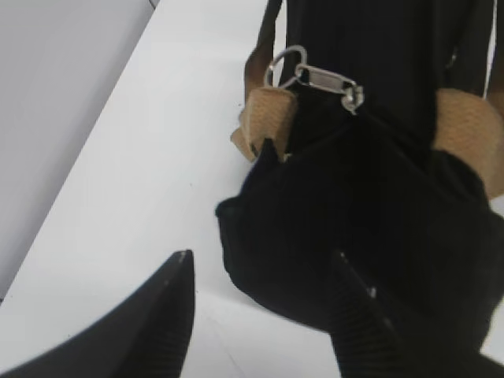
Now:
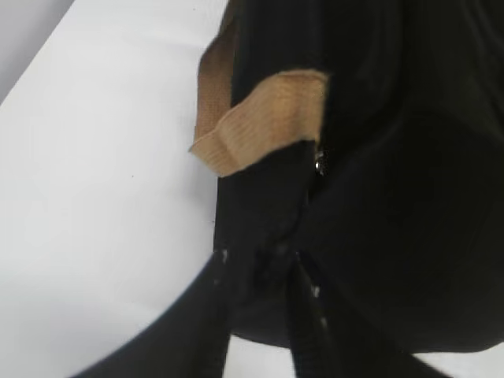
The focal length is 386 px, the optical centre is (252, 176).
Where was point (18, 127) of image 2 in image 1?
[105, 150]
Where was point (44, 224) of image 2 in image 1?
[127, 224]
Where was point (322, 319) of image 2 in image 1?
on the gripper
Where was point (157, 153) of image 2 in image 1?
[209, 161]
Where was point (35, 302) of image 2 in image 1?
[122, 284]
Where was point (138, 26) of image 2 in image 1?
[190, 57]
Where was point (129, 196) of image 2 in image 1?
[188, 198]
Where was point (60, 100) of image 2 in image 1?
[134, 126]
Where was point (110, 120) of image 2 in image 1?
[172, 138]
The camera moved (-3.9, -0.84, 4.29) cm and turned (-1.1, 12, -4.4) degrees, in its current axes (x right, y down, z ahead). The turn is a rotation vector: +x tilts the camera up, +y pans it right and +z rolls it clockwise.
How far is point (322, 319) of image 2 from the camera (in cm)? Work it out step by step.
Match in image 1: it moves with the camera, so can't triangulate
Depth by eye ≈ 8.0 cm
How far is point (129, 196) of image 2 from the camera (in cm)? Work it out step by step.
Match in image 1: (188, 198)
Lens distortion: small
Without the rotation = (188, 198) rotated by (1.1, -12, 4.4) degrees = (99, 183)
Disparity in x = 99 − 129 = -30 px
Pixels from centre = 99 − 252 = -153 px
Depth = (focal length × move right − pixels from centre × move ahead) / disparity = (386 × (-3.9) − (-153) × 4.29) / (-30) = (-1505.4 − (-656.37)) / (-30) = -849.03 / (-30) = 28.3 cm
